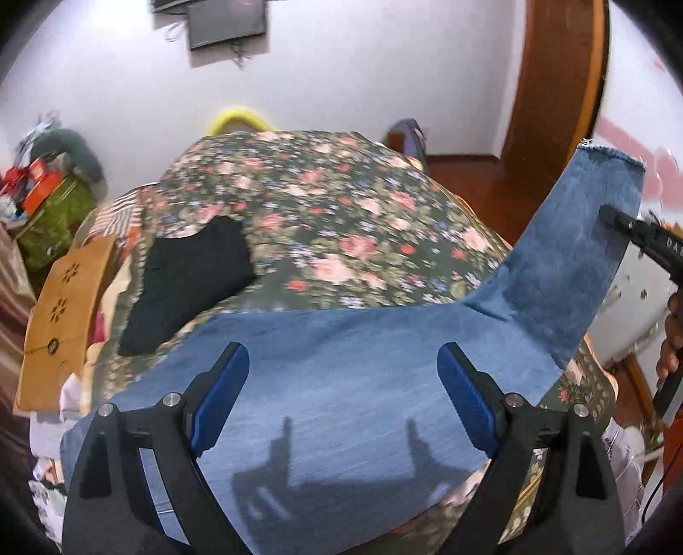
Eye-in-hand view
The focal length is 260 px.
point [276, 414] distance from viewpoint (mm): 189
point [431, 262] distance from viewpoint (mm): 400
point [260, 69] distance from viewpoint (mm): 1019
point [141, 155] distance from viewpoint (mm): 1054
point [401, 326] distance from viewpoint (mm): 277
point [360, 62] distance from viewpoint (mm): 1151
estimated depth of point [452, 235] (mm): 428
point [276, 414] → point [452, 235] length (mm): 390
